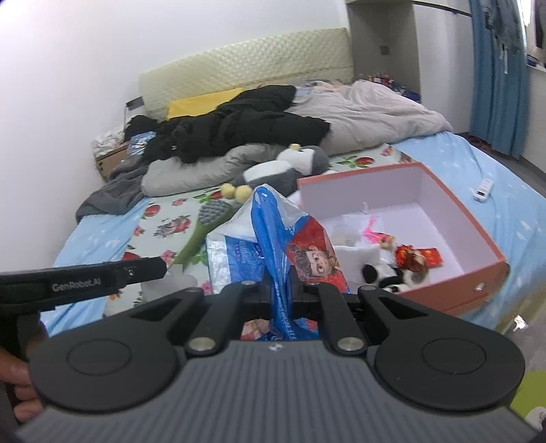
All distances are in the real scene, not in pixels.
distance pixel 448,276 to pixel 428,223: 0.162 m.
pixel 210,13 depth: 1.579 m.
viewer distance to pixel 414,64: 1.578 m.
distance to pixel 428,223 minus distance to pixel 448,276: 0.129 m.
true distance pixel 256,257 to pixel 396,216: 0.486 m.
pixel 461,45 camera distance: 1.387 m.
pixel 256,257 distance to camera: 0.182 m.
